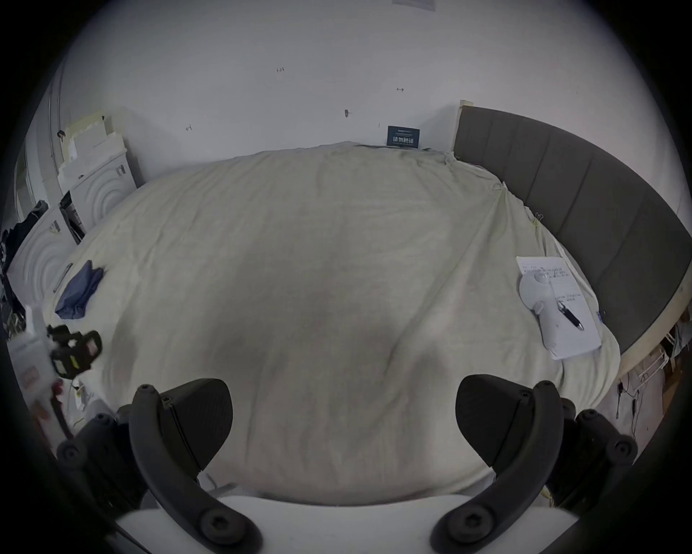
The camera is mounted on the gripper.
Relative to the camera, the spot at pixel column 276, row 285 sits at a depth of 28 centimetres.
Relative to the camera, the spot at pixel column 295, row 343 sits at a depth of 22 centimetres.
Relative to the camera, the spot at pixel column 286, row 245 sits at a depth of 34 centimetres.
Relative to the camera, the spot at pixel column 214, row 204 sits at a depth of 46 centimetres.
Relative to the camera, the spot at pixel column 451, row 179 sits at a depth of 54 centimetres.
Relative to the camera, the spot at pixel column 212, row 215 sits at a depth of 41 centimetres.
